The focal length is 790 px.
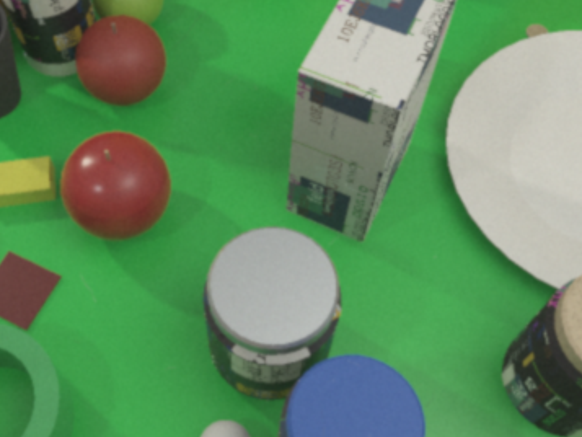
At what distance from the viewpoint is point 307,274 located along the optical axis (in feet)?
1.506

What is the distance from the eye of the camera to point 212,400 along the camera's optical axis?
526mm

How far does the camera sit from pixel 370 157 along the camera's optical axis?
48.8cm

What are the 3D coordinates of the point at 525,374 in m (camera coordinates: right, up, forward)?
(0.142, -0.095, 0.498)

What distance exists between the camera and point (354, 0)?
473mm

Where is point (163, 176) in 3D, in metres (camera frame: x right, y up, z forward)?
(-0.089, 0.029, 0.544)

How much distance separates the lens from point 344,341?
55.0 centimetres

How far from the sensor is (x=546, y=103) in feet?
2.123

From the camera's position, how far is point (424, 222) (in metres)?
0.596

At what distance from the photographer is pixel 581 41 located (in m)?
0.661

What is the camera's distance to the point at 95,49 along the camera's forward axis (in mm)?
582
